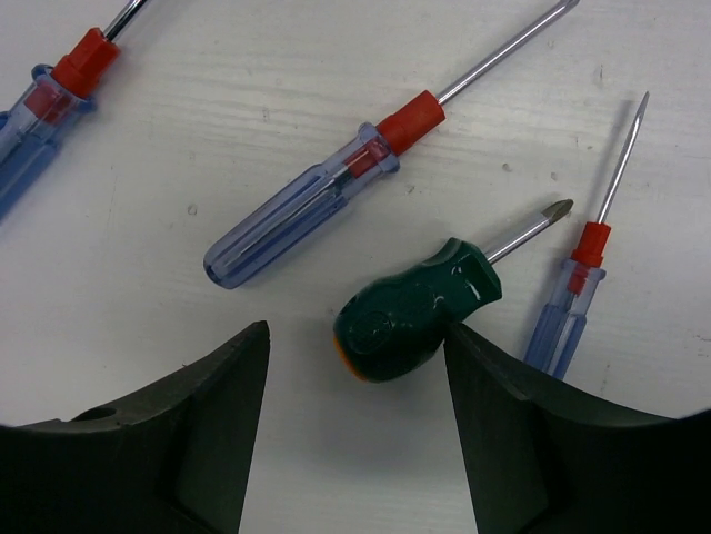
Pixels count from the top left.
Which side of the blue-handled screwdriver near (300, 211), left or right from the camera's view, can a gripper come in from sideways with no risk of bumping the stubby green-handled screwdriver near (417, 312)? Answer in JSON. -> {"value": "left"}
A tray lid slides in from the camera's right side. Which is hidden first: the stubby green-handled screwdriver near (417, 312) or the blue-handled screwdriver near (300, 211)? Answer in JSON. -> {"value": "the stubby green-handled screwdriver"}
